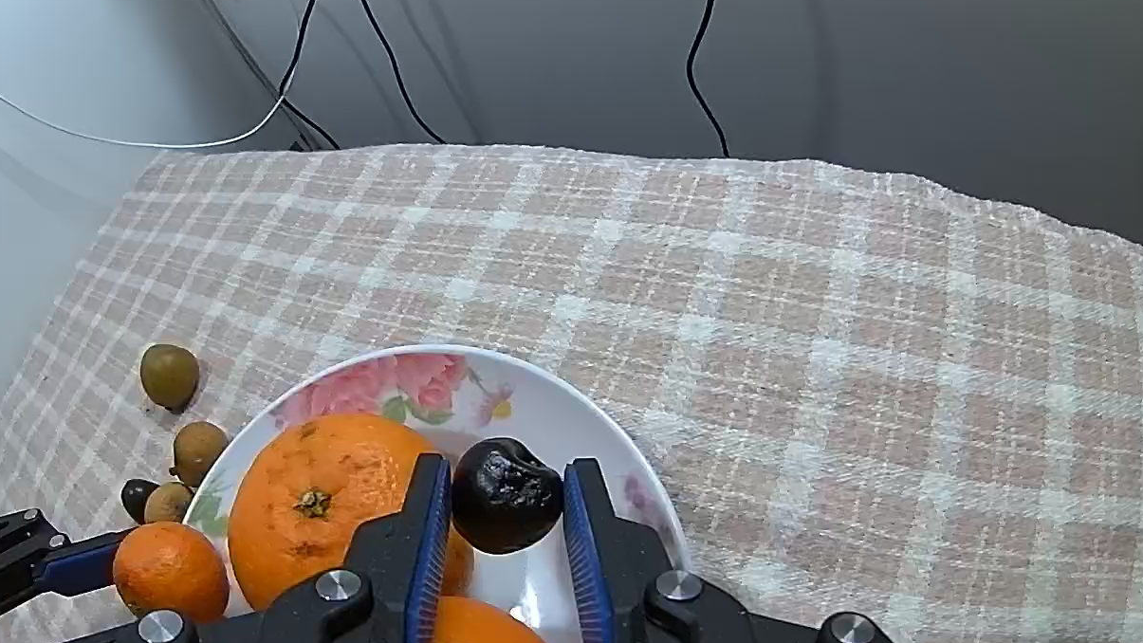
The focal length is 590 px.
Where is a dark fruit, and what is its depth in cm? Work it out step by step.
Position in the image: (507, 496)
Endpoints: (459, 460), (544, 535)
Span in pixels = √((544 - 459)² + (535 - 460)²) = 113 px
Actual span ≈ 2.4 cm
Depth = focal length × actual span / span in pixels = 590 × 2.4 / 113 = 12.5 cm
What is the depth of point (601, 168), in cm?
25.1
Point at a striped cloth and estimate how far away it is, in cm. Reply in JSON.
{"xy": [956, 418], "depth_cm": 14.2}
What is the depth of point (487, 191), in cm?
26.8
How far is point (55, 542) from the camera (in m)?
0.155
